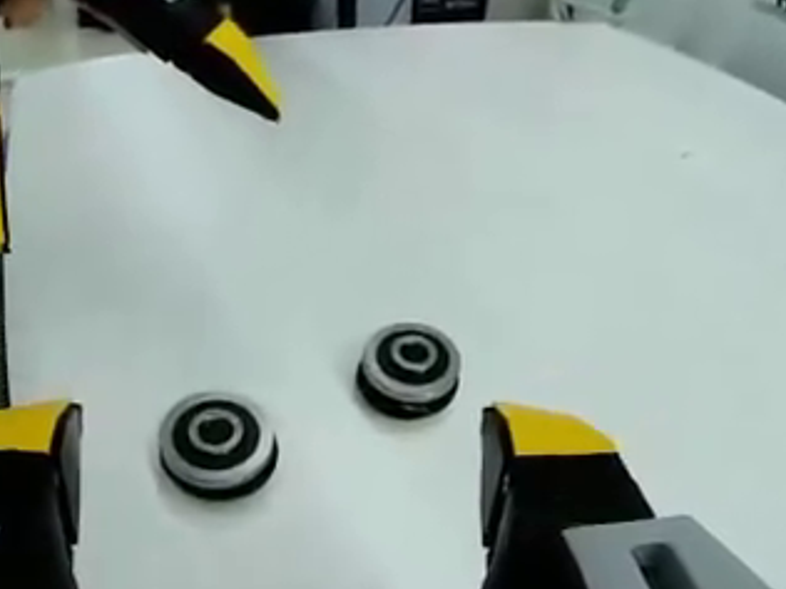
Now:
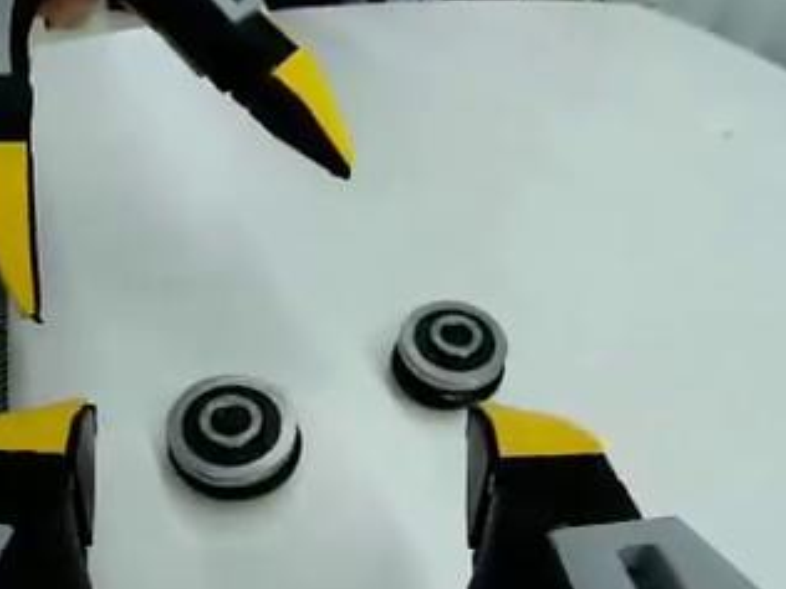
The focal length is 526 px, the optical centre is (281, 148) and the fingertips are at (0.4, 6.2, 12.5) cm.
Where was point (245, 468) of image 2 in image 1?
[229, 472]
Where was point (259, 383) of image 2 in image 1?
[240, 398]
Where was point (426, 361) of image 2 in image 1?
[387, 376]
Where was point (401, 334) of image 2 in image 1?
[365, 352]
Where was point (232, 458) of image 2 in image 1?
[217, 463]
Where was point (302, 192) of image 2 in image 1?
[272, 207]
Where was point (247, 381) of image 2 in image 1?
[229, 396]
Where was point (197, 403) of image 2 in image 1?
[186, 416]
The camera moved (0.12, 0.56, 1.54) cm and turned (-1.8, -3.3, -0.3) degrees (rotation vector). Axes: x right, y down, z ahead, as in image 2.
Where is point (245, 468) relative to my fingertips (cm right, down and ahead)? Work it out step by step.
In image 1: (229, 472)
Lens distortion: too large to triangulate
Estimated depth ≈ 13.5 cm
Right of the camera ≈ -1.1 cm
Down from the camera ≈ 9.5 cm
From the fingertips = (right, down, depth) − fingertips = (-1.1, 9.5, 13.5) − (0.4, 6.2, 12.5) = (-1.5, 3.3, 1.0) cm
Between the fingers? no
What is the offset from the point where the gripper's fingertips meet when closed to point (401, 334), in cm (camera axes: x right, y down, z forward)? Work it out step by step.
In image 1: (365, 352)
Lens distortion: small
With the camera's turn undone = (365, 352) rotated by (1.8, 3.3, 0.3) degrees = (394, 336)
Disparity in x = 394 − 401 = -7 px, too small to triangulate
Estimated depth ≈ 18.3 cm
Right of the camera ≈ 4.5 cm
Down from the camera ≈ 6.9 cm
From the fingertips = (right, down, depth) − fingertips = (4.5, 6.9, 18.3) − (0.4, 6.2, 12.5) = (4.1, 0.7, 5.8) cm
Between the fingers? no
